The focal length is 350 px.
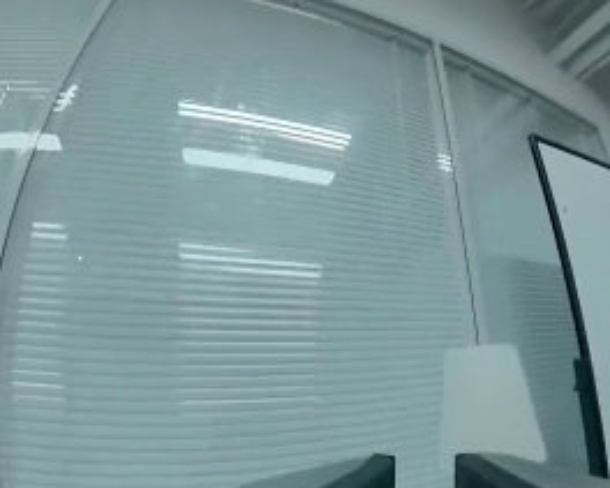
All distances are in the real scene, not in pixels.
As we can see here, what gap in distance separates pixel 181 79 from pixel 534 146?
920 millimetres

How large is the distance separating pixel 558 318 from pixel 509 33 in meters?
1.514

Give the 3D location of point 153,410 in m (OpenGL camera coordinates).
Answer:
(-0.297, -0.297, -0.627)

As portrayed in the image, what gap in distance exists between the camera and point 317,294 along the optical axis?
0.781 meters

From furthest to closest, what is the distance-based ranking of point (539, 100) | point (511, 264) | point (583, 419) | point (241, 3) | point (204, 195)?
point (539, 100) → point (241, 3) → point (511, 264) → point (204, 195) → point (583, 419)

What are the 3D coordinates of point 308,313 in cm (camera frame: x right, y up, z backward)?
(0.4, -14.9, -76.0)

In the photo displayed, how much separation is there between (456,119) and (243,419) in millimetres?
1113

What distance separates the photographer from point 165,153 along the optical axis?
2.709ft

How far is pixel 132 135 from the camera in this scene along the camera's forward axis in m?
0.823

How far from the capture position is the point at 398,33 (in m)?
1.202

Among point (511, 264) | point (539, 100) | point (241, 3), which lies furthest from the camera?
point (539, 100)

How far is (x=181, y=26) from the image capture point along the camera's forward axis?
3.219ft

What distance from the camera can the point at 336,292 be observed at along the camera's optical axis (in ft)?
2.593

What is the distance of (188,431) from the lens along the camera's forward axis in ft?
2.048

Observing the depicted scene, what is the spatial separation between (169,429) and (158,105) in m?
0.719

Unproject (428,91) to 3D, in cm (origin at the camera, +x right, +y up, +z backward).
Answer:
(40.4, 55.2, -114.2)

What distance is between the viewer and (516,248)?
95.1 cm

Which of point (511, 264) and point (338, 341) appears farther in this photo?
point (511, 264)

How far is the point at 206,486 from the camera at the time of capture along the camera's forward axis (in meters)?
0.589

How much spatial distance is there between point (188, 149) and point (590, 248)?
976mm

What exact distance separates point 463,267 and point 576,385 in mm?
445

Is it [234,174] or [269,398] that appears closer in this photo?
[269,398]

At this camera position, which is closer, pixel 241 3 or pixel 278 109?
pixel 278 109
